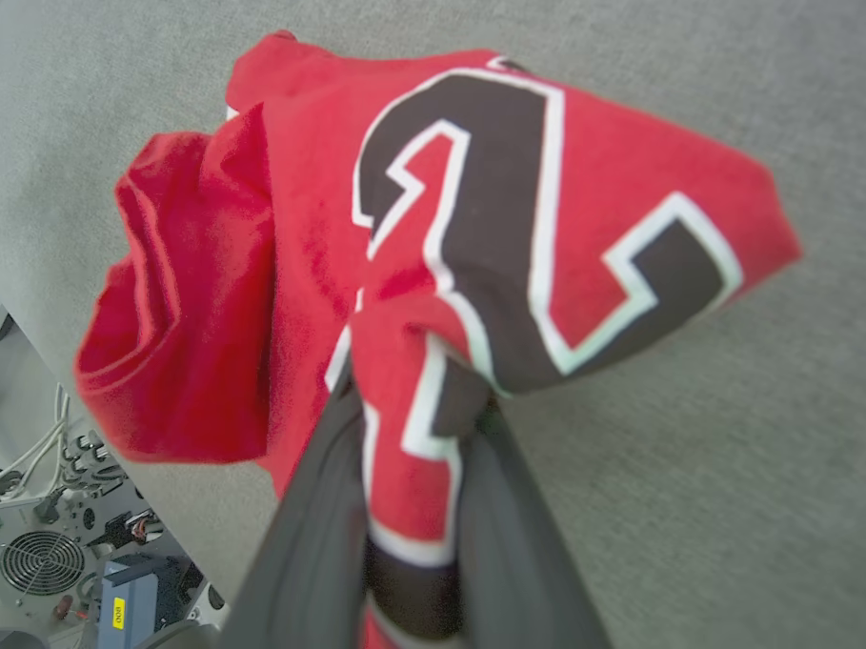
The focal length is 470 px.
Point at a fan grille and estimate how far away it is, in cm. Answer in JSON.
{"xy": [42, 564], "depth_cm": 59.0}
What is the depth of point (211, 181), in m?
0.154
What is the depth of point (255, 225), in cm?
15.0
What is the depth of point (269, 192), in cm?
15.3
